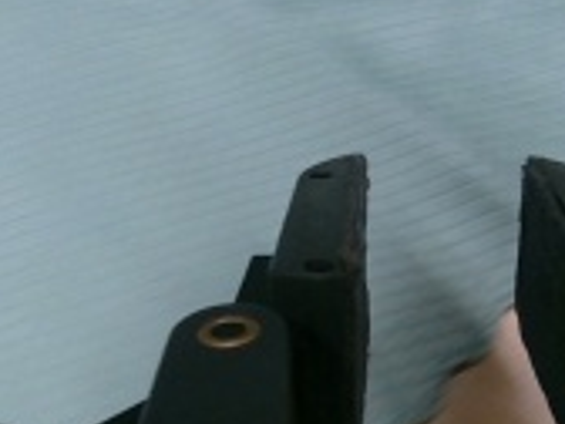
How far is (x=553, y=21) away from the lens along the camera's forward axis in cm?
14.2

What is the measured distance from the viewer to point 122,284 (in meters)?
0.126

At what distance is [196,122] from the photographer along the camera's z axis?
0.457 ft

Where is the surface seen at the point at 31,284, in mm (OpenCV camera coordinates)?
(-41, 12, 128)

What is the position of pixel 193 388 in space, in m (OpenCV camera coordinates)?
(-0.007, 0.015, 0.064)

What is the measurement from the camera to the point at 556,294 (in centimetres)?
8.2

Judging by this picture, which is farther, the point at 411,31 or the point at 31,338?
the point at 411,31

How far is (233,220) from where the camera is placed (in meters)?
0.129

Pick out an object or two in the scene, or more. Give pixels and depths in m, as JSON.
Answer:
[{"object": "cloth", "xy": [95, 11], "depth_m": 0.153}]

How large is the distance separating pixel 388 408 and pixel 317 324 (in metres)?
0.045

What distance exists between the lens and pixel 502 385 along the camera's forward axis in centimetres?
11.2

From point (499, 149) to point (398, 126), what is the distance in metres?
0.019

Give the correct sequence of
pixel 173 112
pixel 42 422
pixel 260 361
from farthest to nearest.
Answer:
pixel 173 112 > pixel 42 422 > pixel 260 361

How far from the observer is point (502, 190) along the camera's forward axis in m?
0.127

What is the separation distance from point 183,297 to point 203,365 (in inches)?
2.30

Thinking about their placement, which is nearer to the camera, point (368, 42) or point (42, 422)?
point (42, 422)

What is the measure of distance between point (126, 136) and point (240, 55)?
2.7cm

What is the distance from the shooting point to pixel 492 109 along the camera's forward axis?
0.134 meters
